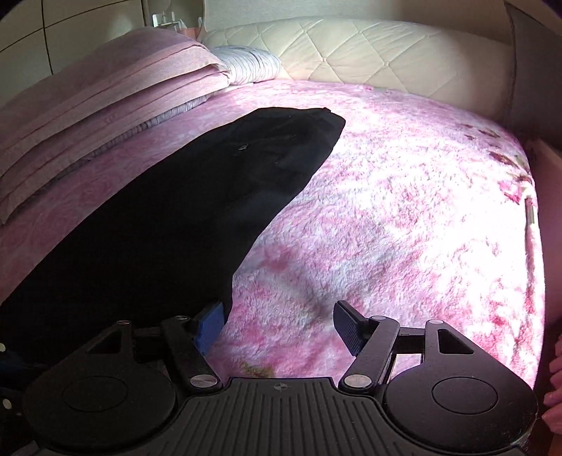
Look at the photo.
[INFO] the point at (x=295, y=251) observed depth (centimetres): 21.3
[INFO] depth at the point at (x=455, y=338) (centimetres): 7.0
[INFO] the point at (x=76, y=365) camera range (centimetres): 5.3
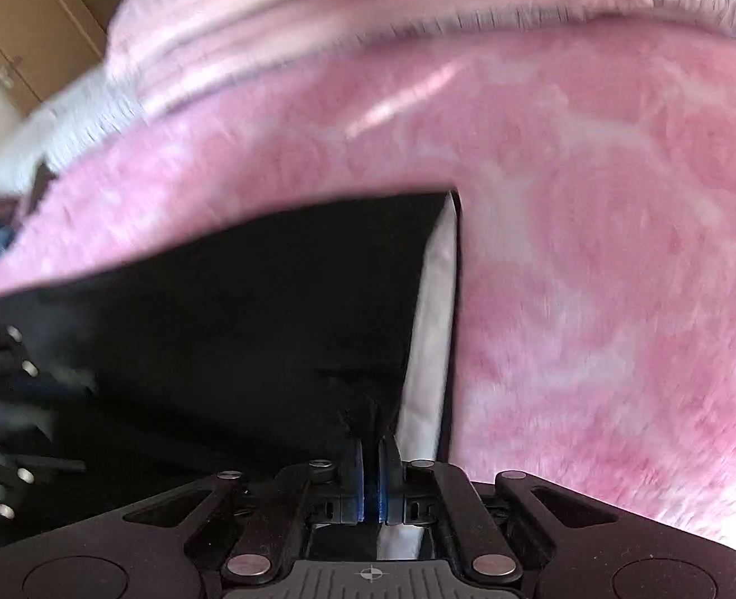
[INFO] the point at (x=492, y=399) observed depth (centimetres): 18.2
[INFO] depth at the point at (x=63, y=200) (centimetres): 59.8
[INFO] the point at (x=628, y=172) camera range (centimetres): 23.2
